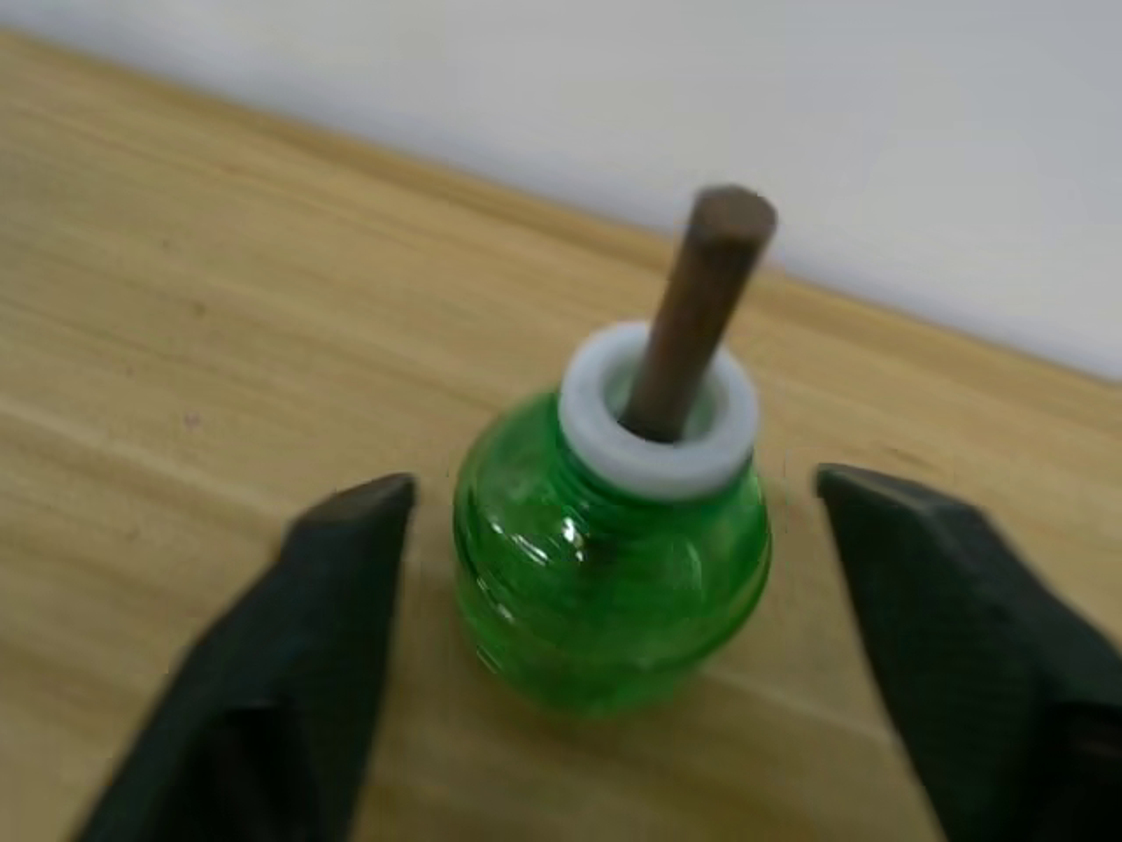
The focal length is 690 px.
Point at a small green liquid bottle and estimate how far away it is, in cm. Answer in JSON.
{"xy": [614, 548], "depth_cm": 7.9}
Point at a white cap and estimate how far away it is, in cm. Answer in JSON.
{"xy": [688, 469], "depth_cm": 7.4}
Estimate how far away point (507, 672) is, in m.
0.09
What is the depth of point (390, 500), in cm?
8.1
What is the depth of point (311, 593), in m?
0.07
